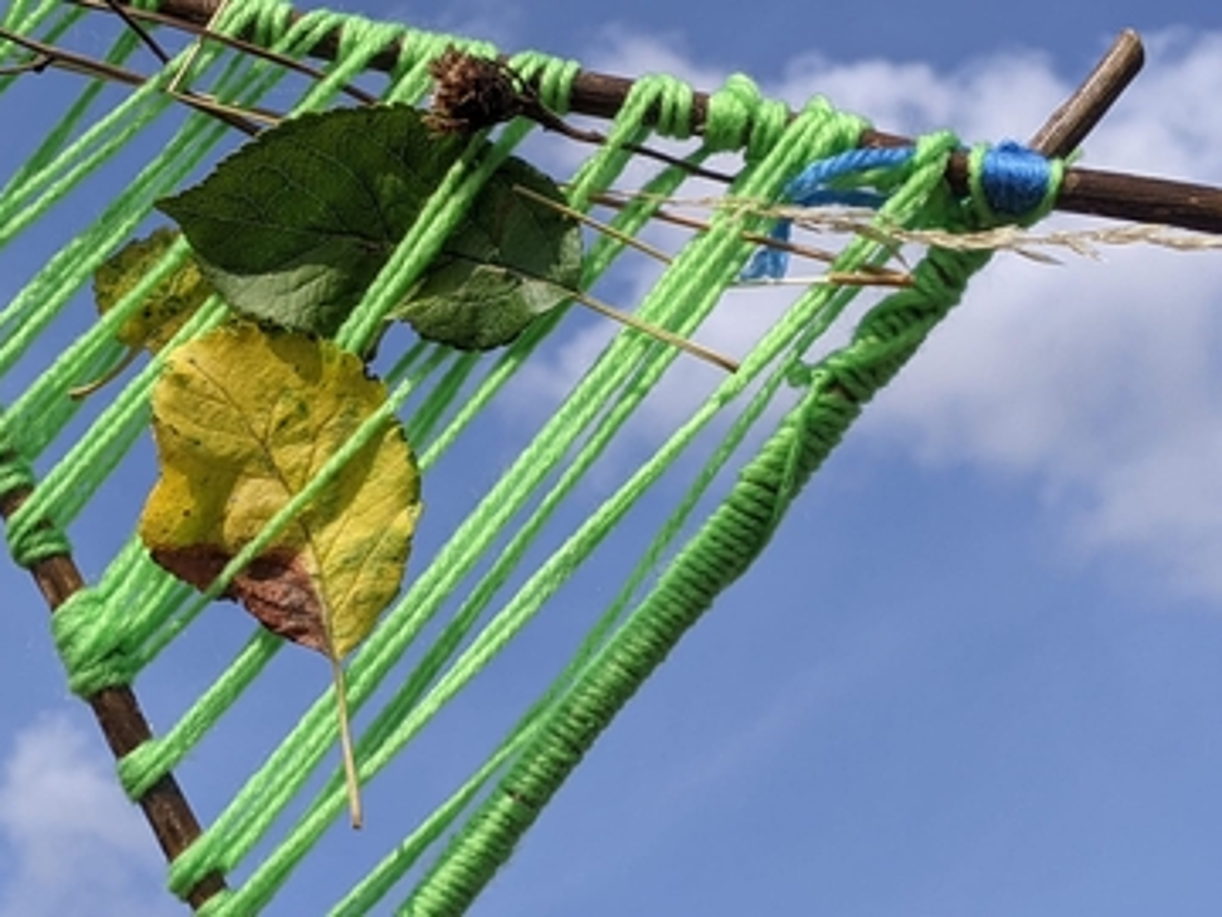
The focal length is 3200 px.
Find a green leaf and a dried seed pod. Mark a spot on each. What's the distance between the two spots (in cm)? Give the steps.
Green leaf: pixel (358, 219), depth ≈ 51.0 cm
Dried seed pod: pixel (473, 93), depth ≈ 50.0 cm
Difference across the image ≈ 2.6 cm
Depth difference = 51.0 - 50.0 = 1.0 cm
Straight-line distance = sqrt(difference across the image^2 + depth difference^2) = sqrt(2.6^2 + 1.0^2) = 2.8 cm
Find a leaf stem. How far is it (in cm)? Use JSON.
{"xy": [344, 738], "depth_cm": 49.6}
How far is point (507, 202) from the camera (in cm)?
50.9
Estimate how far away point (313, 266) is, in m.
0.510
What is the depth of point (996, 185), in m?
0.490
